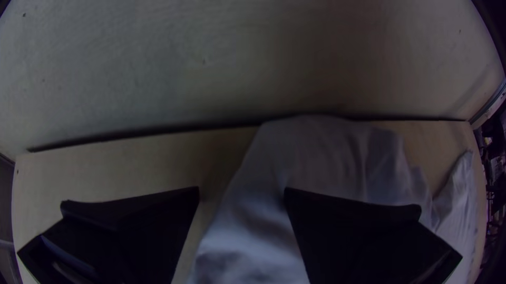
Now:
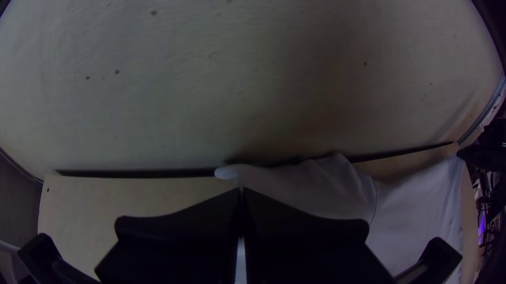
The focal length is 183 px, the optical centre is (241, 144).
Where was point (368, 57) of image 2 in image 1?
out of view
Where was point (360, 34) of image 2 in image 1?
out of view
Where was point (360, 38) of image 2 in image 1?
out of view
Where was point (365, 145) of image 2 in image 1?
[388, 97]
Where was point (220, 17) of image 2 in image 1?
out of view
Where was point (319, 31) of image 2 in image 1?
out of view
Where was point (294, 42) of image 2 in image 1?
out of view
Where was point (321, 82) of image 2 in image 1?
out of view
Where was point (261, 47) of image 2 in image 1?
out of view
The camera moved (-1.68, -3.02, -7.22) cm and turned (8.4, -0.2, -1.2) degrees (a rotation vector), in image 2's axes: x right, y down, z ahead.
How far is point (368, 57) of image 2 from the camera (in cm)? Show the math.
Same point in image 1: out of view, so can't triangulate
Depth by eye: about 11.4 cm
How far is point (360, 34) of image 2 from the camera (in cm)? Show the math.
Same point in image 1: out of view, so can't triangulate
Depth by eye: about 9.7 cm
